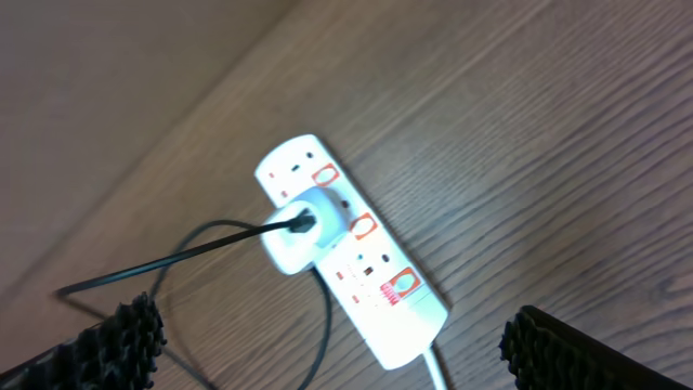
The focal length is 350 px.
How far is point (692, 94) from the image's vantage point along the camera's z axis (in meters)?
0.236

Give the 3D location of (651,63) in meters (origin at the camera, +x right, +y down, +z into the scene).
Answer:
(0.218, -0.092, 0.246)

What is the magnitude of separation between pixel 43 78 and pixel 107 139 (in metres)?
0.090

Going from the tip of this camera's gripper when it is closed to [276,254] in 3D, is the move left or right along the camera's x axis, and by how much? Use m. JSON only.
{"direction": "left", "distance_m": 0.052}

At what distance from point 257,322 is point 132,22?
28.5 centimetres

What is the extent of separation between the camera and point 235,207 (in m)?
0.360

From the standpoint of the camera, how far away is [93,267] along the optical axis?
0.427m

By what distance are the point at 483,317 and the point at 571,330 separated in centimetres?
21.3

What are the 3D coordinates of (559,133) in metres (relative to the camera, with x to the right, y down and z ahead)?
(0.163, -0.045, 0.262)

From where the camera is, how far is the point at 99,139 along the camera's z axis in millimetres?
357

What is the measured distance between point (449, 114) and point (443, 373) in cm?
21.0

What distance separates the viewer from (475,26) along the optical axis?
0.953 feet

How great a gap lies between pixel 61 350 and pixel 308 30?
344 millimetres

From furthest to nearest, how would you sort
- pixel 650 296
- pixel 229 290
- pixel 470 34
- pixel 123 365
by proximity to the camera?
1. pixel 229 290
2. pixel 470 34
3. pixel 650 296
4. pixel 123 365

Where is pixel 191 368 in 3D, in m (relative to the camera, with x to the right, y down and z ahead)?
(-0.159, 0.183, 0.363)

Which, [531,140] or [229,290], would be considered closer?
[531,140]

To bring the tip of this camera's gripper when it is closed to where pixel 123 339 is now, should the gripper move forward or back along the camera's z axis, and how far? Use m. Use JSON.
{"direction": "back", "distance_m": 0.018}

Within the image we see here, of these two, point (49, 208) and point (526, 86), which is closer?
point (526, 86)

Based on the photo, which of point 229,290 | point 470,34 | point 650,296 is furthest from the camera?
point 229,290

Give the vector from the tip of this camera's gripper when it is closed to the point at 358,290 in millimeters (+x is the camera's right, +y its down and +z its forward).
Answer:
(13, 44, 187)

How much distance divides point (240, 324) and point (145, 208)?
0.590 feet

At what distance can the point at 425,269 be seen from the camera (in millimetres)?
288

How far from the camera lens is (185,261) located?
377 mm

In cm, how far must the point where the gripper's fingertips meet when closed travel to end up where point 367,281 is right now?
19.0

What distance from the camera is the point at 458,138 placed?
0.289 meters

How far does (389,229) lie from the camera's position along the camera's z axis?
0.302 meters
